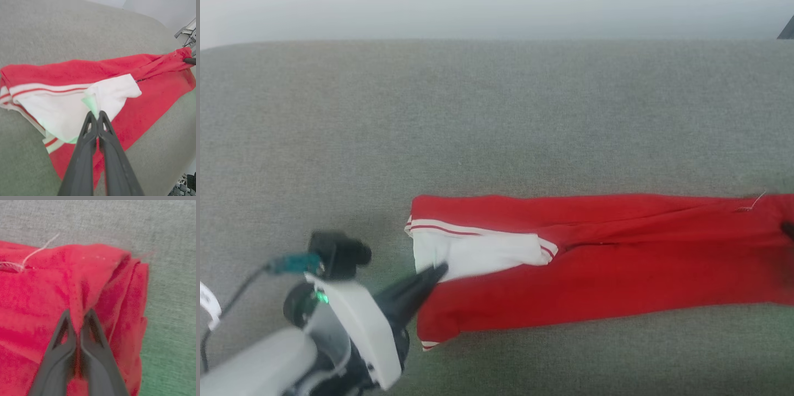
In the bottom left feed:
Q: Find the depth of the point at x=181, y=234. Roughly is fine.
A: 15 centimetres
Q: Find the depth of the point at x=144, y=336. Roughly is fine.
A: 14 centimetres
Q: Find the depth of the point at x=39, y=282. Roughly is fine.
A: 13 centimetres
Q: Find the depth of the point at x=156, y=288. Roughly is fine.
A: 14 centimetres
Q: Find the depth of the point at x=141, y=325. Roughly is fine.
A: 13 centimetres
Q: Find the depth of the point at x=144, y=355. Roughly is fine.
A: 14 centimetres
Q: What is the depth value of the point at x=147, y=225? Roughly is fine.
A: 15 centimetres
